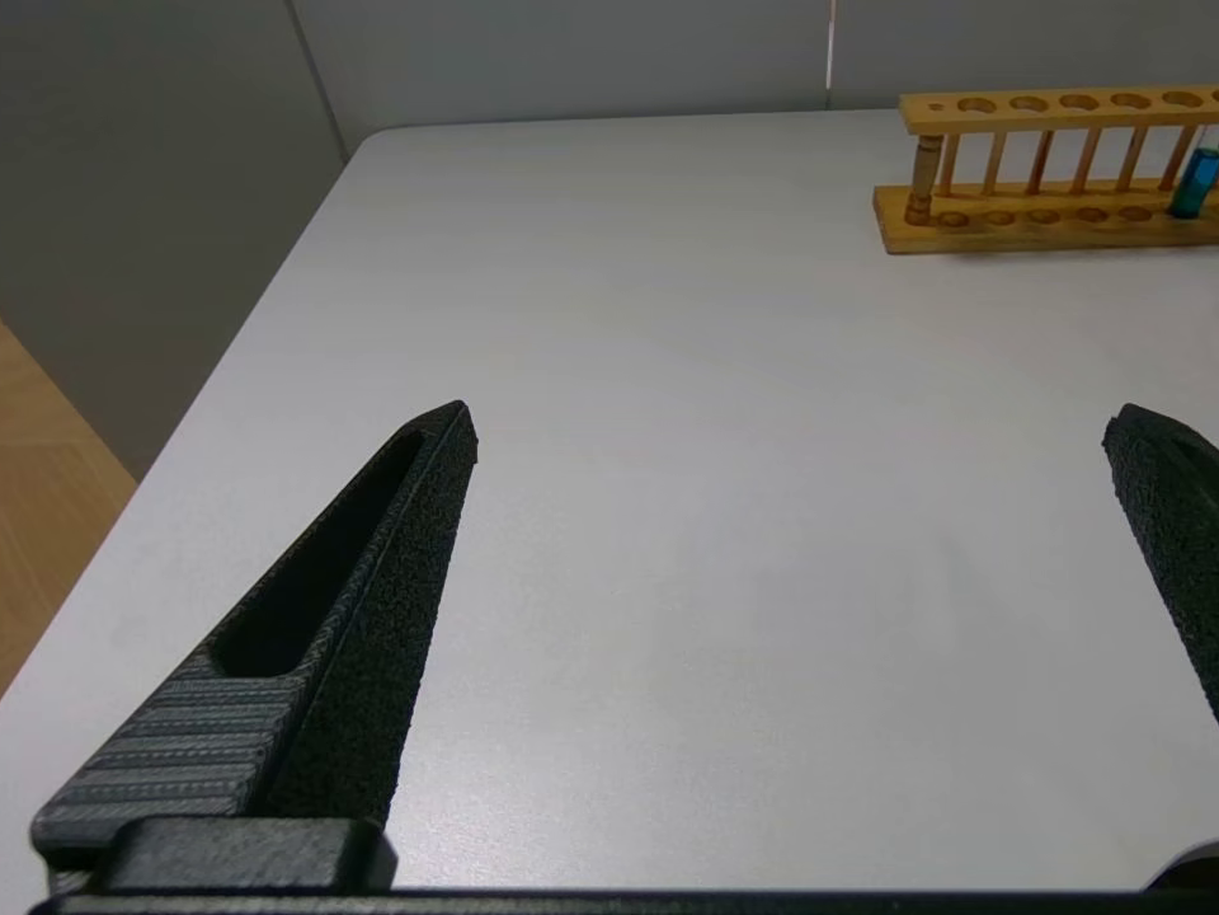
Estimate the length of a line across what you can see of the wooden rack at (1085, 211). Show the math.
Physical size ≈ 8.0 cm
Edge pixels: (1082, 89), (1087, 247)
Size in the image = √((1087 - 1082)² + (247 - 89)²) = 158 px
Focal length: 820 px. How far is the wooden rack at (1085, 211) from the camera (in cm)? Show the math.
Distance from the camera = focal length × physical size / size in the image = 820 × 8.0 / 158 = 41.5 cm
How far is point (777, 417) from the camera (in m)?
0.35
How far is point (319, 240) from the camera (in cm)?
45.8
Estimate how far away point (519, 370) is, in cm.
37.7
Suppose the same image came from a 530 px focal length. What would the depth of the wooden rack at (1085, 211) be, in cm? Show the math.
Distance from the camera = focal length × physical size / size in the image = 530 × 8.0 / 158 = 26.8 cm
